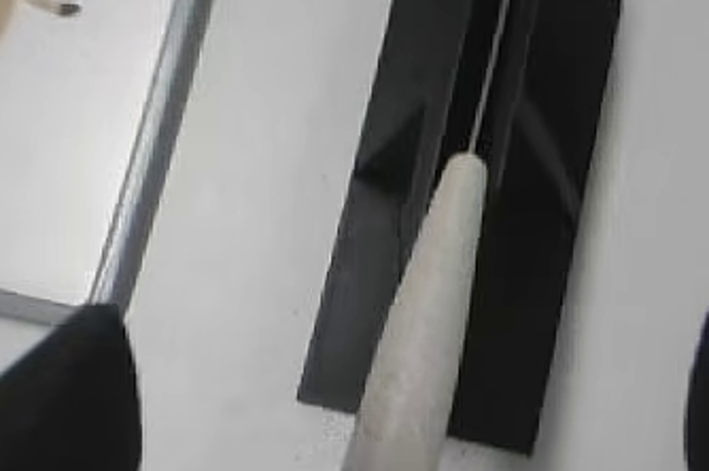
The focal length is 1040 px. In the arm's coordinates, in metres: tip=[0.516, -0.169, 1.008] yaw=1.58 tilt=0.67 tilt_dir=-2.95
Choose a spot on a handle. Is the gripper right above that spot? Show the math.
Handle: at (402, 395)
Going straight down, the gripper lands at: (502, 397)
Error right in the picture ≈ -0.013 m
Error up in the picture ≈ 0.000 m
Picture right, in the arm's axes = (cos(yaw), sin(yaw)) = (cos(1.58), sin(1.58)) = (-0.009, 1.000)
Picture up, in the arm's axes = (-sin(yaw), cos(yaw)) = (-1.000, -0.009)
Move = error right · picture right + error up · picture up = -0.013 · (-0.009, 1.000) + 0.000 · (-1.000, -0.009) = (0.000, -0.013) m
Target = tip + move = (0.516, -0.169) + (0.000, -0.013) = (0.516, -0.182) m
Distance to move = √(0.000² + (-0.013)²) = 0.013 m
Lined up (within 0.02 m)? 0.013 < 0.02, so yes
